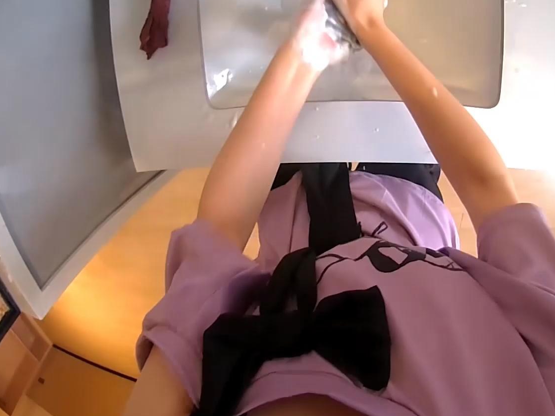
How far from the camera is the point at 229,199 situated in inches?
11.96

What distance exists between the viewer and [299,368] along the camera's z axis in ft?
0.575

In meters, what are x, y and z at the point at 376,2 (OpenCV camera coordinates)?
(0.098, -0.232, 0.273)

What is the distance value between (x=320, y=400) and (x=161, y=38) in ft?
1.571

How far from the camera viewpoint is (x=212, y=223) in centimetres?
30.4

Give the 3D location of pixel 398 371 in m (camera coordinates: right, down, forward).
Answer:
(0.072, 0.103, 0.161)

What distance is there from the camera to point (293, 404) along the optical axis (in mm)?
159

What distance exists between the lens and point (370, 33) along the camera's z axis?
0.922 ft

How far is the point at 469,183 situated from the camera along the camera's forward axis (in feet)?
0.858

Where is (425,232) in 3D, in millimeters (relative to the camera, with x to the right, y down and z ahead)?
(192, 32, 367)

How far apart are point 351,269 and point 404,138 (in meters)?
0.267

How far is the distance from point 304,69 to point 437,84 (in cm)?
13.9

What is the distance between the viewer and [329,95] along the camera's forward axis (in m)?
0.443

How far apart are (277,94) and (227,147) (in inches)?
2.90

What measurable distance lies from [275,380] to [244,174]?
193 millimetres

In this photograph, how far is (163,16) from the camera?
36.5 centimetres

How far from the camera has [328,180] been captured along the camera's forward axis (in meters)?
0.431
